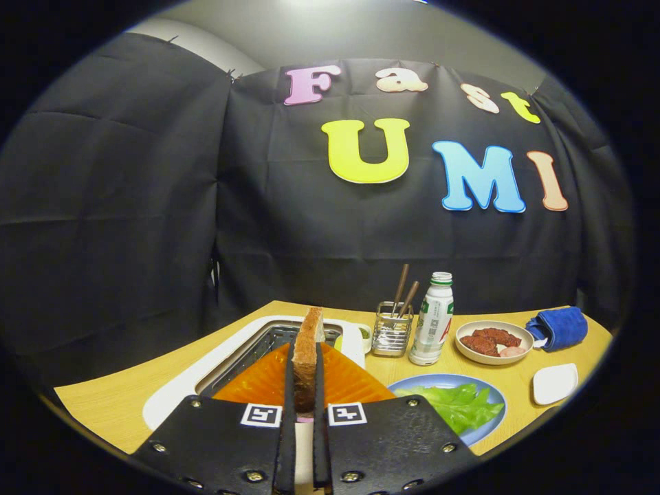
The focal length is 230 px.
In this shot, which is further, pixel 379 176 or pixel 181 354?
pixel 379 176

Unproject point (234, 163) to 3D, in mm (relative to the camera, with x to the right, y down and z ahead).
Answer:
(-376, -392, 791)

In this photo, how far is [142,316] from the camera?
51.3 centimetres

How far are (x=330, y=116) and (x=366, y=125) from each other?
0.479 ft

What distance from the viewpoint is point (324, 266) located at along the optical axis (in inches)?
28.81

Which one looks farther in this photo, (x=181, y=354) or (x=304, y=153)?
(x=304, y=153)

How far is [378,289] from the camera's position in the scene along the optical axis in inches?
27.44

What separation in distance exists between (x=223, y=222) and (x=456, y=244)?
857mm

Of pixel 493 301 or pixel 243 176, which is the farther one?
pixel 243 176

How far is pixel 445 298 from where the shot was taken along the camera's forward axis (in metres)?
0.34

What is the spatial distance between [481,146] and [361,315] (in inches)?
31.74

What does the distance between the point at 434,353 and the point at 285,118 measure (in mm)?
979

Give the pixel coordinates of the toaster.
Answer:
(247,350)

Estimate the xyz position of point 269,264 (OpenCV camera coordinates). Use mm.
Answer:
(-217, 69, 784)

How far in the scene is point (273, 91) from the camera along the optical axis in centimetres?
76.0

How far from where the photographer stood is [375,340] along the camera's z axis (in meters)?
0.41

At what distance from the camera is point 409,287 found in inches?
26.53

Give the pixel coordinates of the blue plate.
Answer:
(494,393)

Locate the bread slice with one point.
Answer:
(309, 350)

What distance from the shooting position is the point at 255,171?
77.1cm
